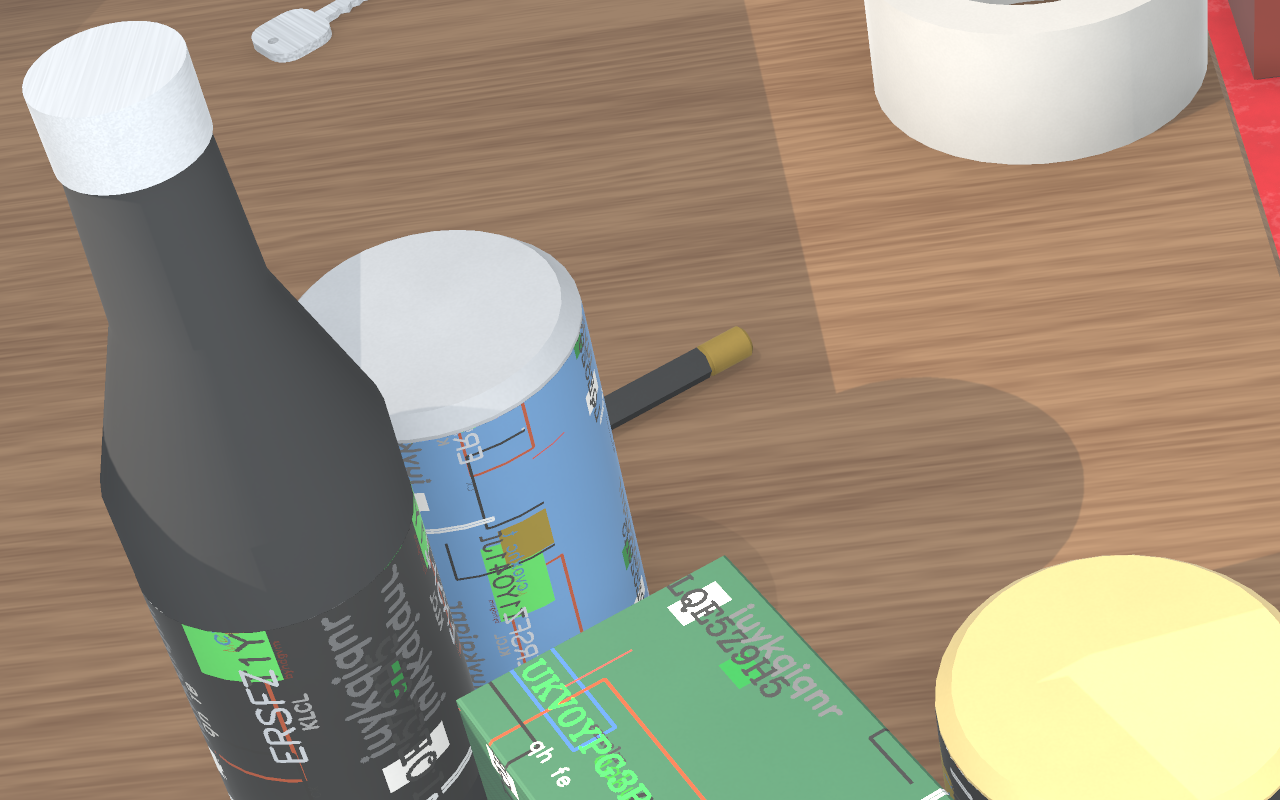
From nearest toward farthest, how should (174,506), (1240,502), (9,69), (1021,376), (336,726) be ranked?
(174,506)
(336,726)
(1240,502)
(1021,376)
(9,69)

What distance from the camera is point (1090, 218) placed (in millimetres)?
721

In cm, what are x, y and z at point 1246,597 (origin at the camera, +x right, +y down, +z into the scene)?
(13.9, 4.5, 55.4)

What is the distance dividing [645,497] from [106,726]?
0.156 metres

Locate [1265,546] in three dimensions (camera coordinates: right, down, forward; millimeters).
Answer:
(159, 37, 612)

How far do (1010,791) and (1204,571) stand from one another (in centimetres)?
7.7

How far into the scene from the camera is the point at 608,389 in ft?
2.293

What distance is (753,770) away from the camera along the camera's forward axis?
0.459 m

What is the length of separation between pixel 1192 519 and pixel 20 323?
374mm

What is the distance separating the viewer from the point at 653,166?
77.7cm

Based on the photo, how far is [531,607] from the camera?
1.882ft

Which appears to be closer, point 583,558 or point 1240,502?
point 583,558

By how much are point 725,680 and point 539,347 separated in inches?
4.03

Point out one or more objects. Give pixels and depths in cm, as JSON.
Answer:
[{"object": "key", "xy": [298, 31], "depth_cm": 86.7}]

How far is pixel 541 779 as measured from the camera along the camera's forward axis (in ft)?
1.530

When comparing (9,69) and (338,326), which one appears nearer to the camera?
(338,326)

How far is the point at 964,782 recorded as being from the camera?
0.537 metres

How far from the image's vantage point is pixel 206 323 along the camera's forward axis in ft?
1.480
